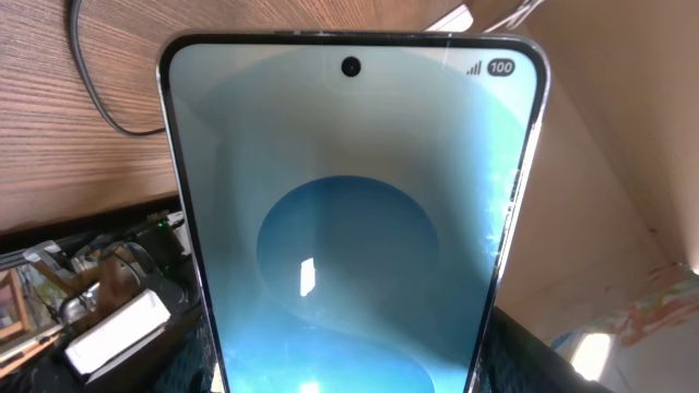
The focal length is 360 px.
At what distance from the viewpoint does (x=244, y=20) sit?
0.783ft

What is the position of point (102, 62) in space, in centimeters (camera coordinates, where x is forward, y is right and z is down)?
(19.8, -14.0, -7.6)

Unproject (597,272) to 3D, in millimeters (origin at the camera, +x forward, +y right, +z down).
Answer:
(905, 639, 193)

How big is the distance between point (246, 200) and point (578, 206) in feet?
3.306

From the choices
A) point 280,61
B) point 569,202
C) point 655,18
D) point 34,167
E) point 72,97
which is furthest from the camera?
point 569,202

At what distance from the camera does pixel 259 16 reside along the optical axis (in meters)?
0.244

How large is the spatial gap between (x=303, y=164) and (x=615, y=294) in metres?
1.116

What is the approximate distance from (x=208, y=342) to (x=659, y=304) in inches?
45.82

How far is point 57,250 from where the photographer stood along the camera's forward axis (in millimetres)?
401

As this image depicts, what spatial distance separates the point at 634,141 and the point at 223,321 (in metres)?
0.896

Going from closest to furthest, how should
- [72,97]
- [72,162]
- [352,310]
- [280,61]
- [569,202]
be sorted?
1. [280,61]
2. [352,310]
3. [72,97]
4. [72,162]
5. [569,202]

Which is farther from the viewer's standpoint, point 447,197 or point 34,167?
point 34,167

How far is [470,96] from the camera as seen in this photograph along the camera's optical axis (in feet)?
0.209

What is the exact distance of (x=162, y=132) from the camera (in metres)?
0.328

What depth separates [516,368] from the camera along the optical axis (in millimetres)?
72

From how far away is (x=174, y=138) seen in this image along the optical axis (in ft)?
0.226

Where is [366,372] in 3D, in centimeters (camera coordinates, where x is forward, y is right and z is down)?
(9.2, 0.4, 4.6)

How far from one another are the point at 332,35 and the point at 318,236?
4.0 cm

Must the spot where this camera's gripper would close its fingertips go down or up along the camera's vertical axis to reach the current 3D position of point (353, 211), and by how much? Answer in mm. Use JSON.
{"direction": "up", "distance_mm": 31}

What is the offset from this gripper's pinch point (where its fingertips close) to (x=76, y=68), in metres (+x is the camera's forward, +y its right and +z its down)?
(0.097, -0.149, -0.105)

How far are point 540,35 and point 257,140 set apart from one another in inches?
36.82

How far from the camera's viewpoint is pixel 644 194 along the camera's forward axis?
803 millimetres

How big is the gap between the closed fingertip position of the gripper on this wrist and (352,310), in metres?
0.013

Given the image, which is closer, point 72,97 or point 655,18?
point 72,97

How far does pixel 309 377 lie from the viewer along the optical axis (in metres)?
0.092

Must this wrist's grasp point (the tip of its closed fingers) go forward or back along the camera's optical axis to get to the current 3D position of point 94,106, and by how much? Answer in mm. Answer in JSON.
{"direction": "forward", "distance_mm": 135}

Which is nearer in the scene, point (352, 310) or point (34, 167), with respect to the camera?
point (352, 310)
